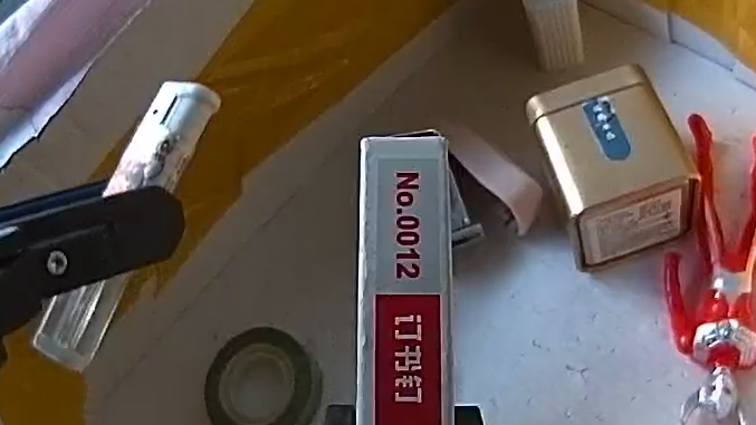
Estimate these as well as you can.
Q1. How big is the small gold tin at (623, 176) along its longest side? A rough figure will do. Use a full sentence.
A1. The physical length of the small gold tin at (623, 176) comes to roughly 6cm.

